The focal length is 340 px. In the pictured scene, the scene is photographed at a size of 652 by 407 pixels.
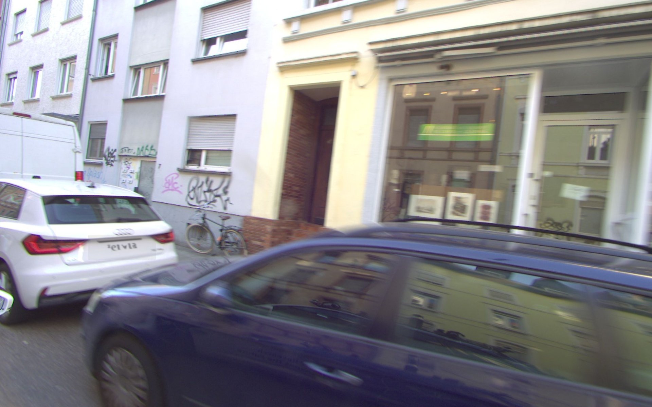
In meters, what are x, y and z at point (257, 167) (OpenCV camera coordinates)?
(-1.47, -0.92, 7.09)

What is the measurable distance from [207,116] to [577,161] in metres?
9.43

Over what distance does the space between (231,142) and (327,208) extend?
8.68ft

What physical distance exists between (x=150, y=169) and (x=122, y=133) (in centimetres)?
177

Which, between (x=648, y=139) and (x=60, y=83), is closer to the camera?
(x=648, y=139)

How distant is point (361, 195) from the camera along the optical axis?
585 centimetres

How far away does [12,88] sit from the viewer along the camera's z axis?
15188 millimetres

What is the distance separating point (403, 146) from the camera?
348 inches

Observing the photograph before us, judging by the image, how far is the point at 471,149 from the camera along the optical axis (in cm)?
1004

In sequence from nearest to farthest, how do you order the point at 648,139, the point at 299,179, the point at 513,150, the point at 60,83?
the point at 648,139 < the point at 299,179 < the point at 513,150 < the point at 60,83

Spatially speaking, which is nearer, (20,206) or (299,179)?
(20,206)

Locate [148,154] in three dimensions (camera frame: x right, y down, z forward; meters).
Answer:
(-4.90, -1.53, 9.21)

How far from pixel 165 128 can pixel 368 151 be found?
234 inches

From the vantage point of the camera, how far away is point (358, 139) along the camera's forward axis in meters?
5.92

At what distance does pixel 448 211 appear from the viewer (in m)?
5.91

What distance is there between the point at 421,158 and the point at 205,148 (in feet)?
20.3

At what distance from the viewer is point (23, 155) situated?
624cm

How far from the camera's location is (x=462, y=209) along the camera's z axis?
18.8 feet

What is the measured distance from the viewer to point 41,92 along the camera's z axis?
13.4 meters

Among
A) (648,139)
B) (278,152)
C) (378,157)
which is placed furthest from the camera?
(278,152)

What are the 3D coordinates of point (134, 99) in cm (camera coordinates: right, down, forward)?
(-574, -325, 997)

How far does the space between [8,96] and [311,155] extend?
16.9 metres
